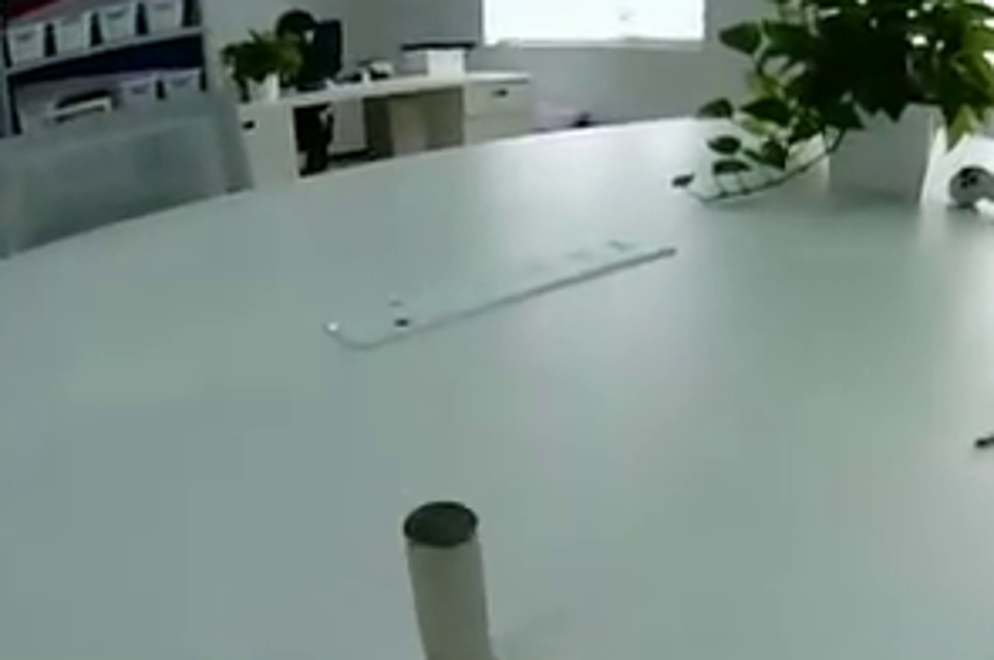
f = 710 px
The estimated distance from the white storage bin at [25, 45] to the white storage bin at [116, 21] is sixty-seven centimetres.
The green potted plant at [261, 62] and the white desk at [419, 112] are eighty-five centimetres apart.
